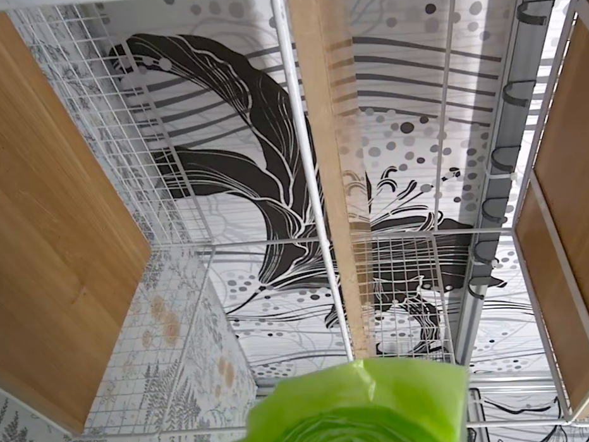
* **distance camera to the surface at (243, 171):** 578 mm
* **sensor-to-surface at (147, 210) distance:** 503 mm
* **z offset the surface at (315, 287) from the surface at (431, 211):** 123 mm
* **the surface at (419, 313) depth:** 732 mm
* **camera range to the surface at (259, 188):** 594 mm
* **est. distance the surface at (259, 188) to the surface at (419, 313):** 360 mm
